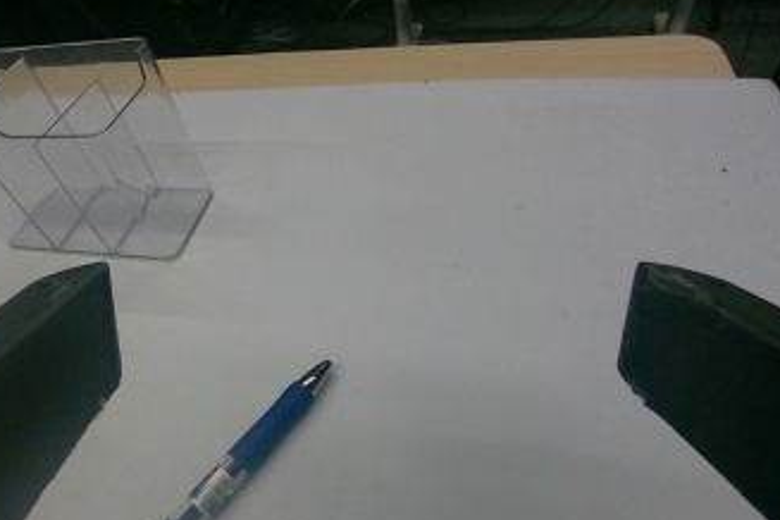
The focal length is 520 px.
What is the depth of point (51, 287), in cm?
7.4
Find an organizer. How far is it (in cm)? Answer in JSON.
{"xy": [34, 158], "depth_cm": 24.8}
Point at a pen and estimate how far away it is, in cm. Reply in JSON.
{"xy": [213, 492], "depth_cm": 18.9}
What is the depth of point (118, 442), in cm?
21.9
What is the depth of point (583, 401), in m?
0.19
